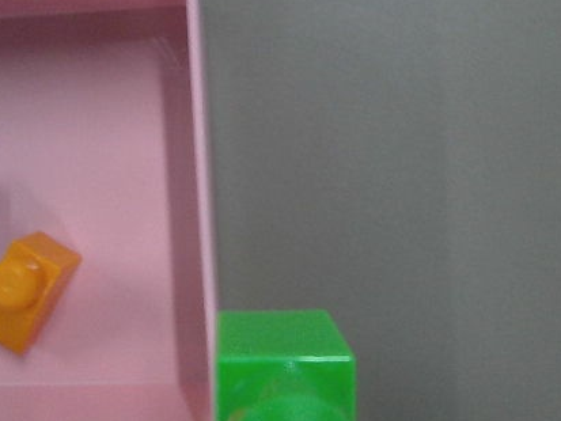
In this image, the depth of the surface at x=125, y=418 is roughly 33.2 cm.
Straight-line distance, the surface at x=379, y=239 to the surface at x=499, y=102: 10.2 cm.
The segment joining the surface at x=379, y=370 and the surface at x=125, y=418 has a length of 14.6 cm.
